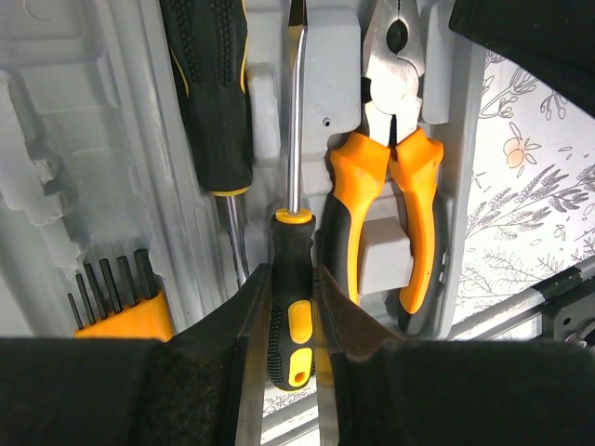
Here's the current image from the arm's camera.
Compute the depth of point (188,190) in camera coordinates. About 13.4cm.
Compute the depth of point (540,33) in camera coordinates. About 10.7cm.
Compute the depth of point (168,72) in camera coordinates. About 11.6cm.
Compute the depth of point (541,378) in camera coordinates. About 3.2cm.
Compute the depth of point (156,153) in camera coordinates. About 12.5cm.
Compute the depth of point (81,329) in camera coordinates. About 14.4cm.
